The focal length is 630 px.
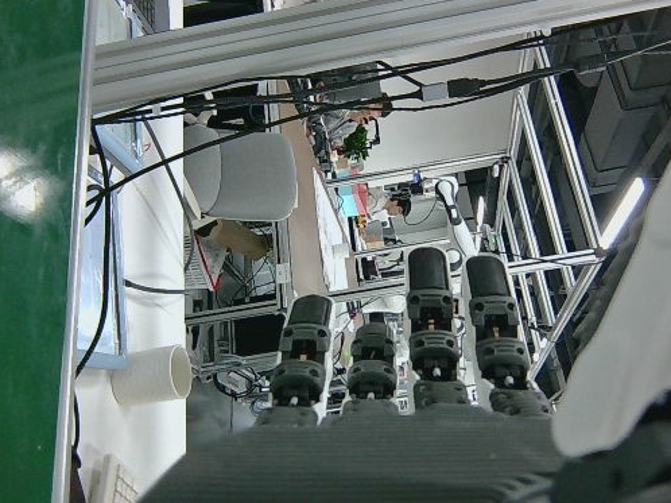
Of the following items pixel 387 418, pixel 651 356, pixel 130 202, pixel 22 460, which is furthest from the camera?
pixel 130 202

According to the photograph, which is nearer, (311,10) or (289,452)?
(289,452)

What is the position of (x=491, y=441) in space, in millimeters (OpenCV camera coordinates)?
(27, 32, 106)

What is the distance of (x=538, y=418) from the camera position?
0.373ft

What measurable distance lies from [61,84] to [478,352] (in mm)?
316

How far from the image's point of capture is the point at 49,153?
0.375m

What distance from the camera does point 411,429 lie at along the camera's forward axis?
0.111 m

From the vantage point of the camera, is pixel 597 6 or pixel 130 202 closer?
pixel 597 6

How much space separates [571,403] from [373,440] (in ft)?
0.112

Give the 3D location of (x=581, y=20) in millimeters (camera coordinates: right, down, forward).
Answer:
(234, -220, 580)

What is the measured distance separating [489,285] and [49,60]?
0.302 meters

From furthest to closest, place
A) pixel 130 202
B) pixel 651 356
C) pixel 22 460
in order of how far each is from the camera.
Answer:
pixel 130 202 > pixel 22 460 > pixel 651 356

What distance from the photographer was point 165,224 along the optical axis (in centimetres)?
125.3

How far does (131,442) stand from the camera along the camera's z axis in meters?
0.974

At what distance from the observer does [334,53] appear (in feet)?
1.932

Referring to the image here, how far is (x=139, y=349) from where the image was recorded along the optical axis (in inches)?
41.62

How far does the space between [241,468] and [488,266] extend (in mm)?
195

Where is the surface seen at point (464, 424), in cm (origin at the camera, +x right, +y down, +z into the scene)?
(2.3, 3.1, 11.3)

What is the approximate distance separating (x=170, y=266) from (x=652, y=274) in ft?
3.934

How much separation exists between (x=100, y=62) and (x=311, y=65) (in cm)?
20.3

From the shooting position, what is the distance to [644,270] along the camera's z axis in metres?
0.114

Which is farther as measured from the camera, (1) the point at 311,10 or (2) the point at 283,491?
(1) the point at 311,10

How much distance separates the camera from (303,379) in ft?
0.871
